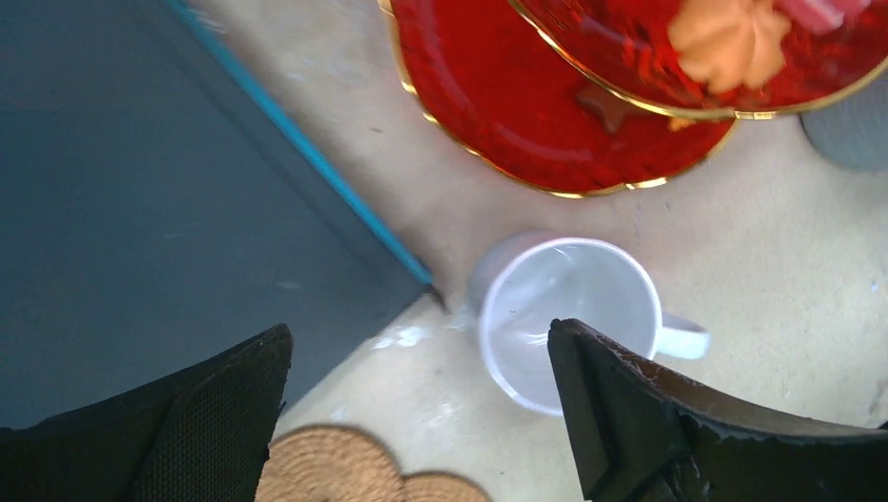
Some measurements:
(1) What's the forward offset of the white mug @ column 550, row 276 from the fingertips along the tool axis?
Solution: approximately 87 mm
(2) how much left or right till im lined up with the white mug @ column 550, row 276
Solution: right: 66 mm
